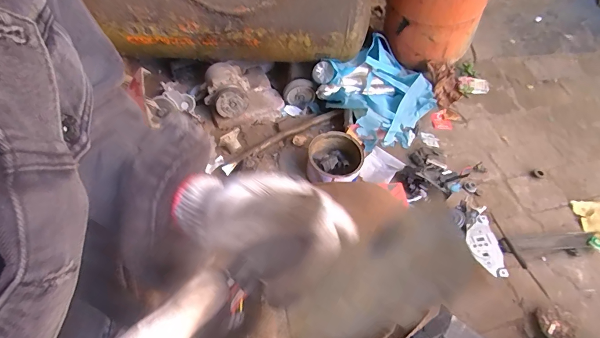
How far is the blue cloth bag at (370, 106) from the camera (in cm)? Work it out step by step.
Edge pixels: (328, 59), (407, 147)
Real size ~ 37.8 cm
Size in the image = sqrt((407 - 328)**2 + (147 - 59)**2) = 118 px
Focal length ~ 360 px
Distance from the camera = focal length * real size / size in the image = 360 * 37.8 / 118 = 115.3 cm
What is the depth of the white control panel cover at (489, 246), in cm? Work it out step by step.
Edge pixels: (478, 215), (506, 277)
Real size ~ 17.0 cm
Size in the image = sqrt((506 - 478)**2 + (277 - 215)**2) = 68 px
Distance from the camera = focal length * real size / size in the image = 360 * 17.0 / 68 = 90.0 cm
